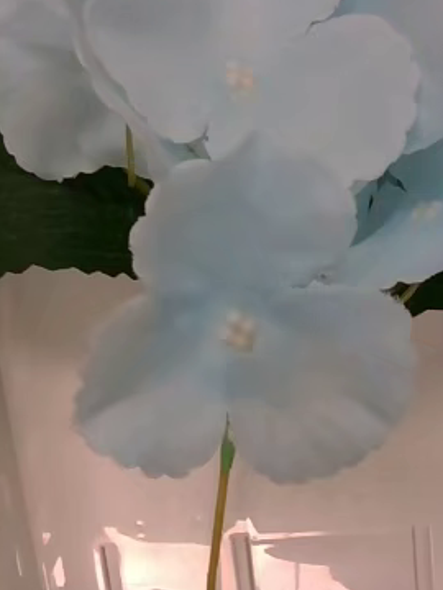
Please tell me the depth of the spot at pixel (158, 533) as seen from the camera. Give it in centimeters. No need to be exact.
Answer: 22 cm
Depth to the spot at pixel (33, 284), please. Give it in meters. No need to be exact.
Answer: 0.21 m
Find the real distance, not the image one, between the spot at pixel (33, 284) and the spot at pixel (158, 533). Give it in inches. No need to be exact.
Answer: 4 in
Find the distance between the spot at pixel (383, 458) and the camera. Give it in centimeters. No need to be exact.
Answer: 22 cm
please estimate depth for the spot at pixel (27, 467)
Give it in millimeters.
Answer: 221 mm
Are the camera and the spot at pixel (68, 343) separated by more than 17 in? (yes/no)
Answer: No
